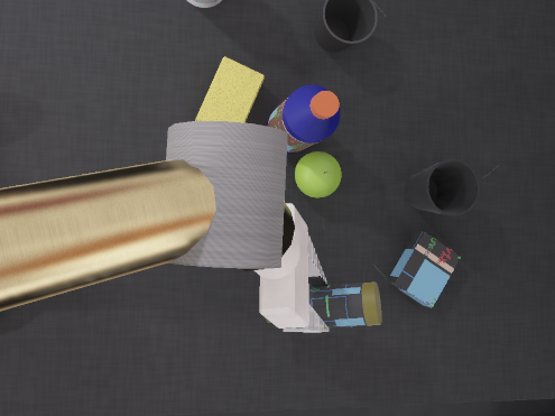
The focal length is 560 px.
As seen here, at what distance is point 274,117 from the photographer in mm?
737

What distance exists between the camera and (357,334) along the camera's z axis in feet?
2.660

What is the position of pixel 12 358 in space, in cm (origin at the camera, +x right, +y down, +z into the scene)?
(-33.6, 19.1, 71.0)

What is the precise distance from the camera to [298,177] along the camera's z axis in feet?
2.488

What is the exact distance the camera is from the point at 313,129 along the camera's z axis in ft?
2.172

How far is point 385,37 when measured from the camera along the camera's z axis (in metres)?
0.834

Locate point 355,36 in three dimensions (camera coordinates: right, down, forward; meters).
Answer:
(0.111, -0.243, 0.793)

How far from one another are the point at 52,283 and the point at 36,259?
0.021 metres

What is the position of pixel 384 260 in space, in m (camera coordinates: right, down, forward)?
(0.154, 0.075, 0.823)

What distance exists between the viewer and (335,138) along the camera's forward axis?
31.99 inches

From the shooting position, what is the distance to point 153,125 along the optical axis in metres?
0.756

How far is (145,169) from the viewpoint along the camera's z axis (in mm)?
374

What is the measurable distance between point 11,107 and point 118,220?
0.471 metres

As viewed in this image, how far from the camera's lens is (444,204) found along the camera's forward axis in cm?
80.9
